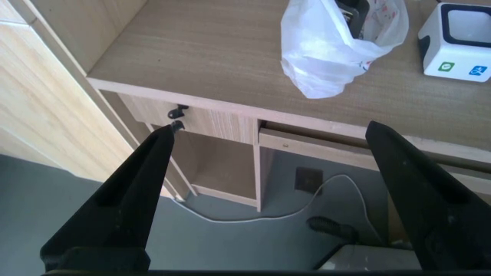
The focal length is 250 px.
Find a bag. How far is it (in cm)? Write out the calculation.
Pixel: (326, 57)
Edges: (281, 49), (391, 49)
Size in the image = 391 − 281 = 110 px
True size ≈ 14.9 cm
Depth = focal length × true size ÷ size in the image = 250 × 14.9 ÷ 110 = 33.9 cm
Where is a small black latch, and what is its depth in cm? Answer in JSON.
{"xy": [176, 113], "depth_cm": 45.9}
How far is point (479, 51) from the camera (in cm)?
37.2
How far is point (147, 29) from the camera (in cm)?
51.3
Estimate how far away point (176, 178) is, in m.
0.915
